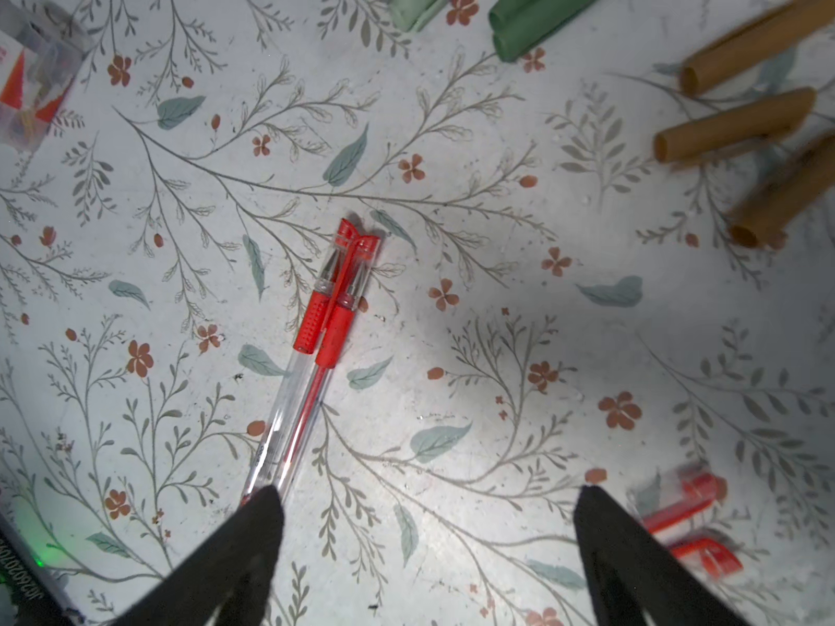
**Question:** What two moves in the plane at right angles to the fingers would put the TCP in line with the red grip at (310, 329)?
**Answer:** 0.063 metres left, 0.002 metres up

**Question:** What forward distance along the tool axis separates the fingertips from the red grip at (310, 329)?
**Answer:** 0.087 metres

